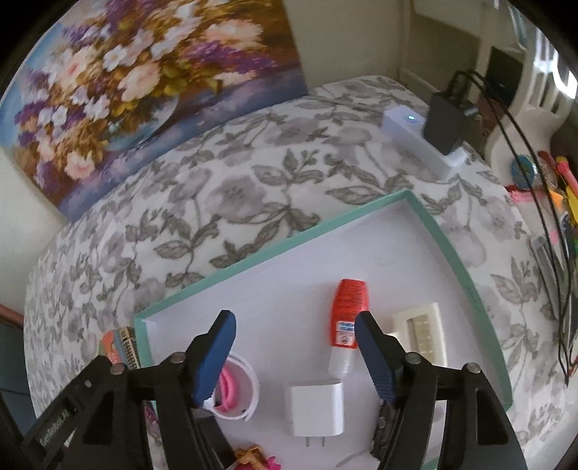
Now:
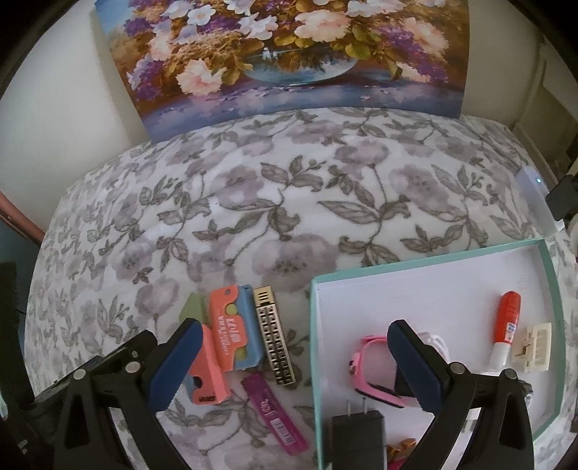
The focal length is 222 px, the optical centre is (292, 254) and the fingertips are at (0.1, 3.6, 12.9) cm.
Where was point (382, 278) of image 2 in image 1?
[188, 303]
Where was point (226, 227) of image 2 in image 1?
[110, 287]
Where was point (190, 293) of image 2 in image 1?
[99, 341]
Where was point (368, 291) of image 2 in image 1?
[182, 317]
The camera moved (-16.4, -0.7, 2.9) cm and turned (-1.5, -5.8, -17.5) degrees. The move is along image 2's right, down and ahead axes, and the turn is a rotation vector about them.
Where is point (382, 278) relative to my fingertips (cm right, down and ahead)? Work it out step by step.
Same point in image 1: (188, 303)
Lens distortion: too large to triangulate
Depth ~ 17.3 cm
Right of the camera ~ 7.4 cm
Down from the camera ~ 2.0 cm
From the fingertips = (right, down, depth) - fingertips = (7.4, 2.0, 17.3) - (0.1, 3.6, 12.9) = (7.3, -1.6, 4.4) cm
Between the fingers? no
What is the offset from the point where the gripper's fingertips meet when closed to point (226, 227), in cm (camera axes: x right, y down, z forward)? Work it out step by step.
Same point in image 1: (110, 287)
Lens distortion: too large to triangulate
Depth ~ 22.9 cm
Right of the camera ~ -7.1 cm
Down from the camera ~ -2.9 cm
From the fingertips = (right, down, depth) - fingertips = (-7.1, -2.9, 22.9) - (0.1, 3.6, 12.9) = (-7.2, -6.5, 10.0) cm
Between the fingers? no
